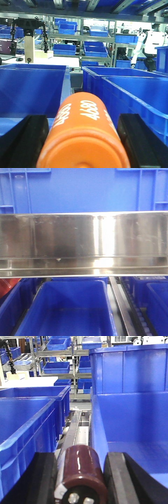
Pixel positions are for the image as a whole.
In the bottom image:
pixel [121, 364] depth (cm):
57.2
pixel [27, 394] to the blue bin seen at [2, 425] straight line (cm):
43.6
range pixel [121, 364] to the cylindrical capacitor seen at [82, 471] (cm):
52.8
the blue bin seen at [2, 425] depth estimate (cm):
63.1
